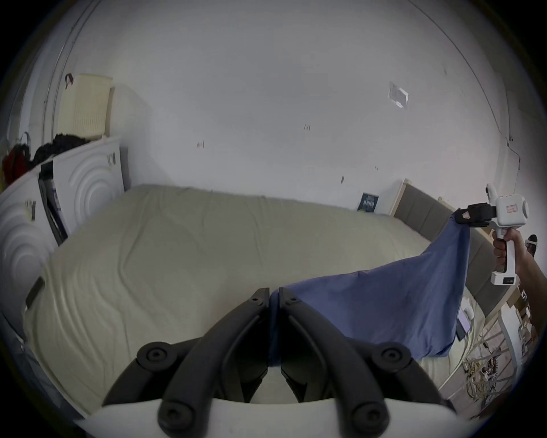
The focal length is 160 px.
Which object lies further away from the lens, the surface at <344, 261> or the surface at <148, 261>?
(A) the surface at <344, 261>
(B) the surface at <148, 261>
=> A
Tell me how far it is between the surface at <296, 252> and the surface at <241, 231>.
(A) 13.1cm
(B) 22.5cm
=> B
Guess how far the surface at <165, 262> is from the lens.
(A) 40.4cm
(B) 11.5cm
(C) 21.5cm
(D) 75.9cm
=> A
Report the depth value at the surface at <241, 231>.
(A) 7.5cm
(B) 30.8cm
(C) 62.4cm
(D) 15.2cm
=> C
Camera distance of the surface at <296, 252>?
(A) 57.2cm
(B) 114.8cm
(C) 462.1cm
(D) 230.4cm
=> A
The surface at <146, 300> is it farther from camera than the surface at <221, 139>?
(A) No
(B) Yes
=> A
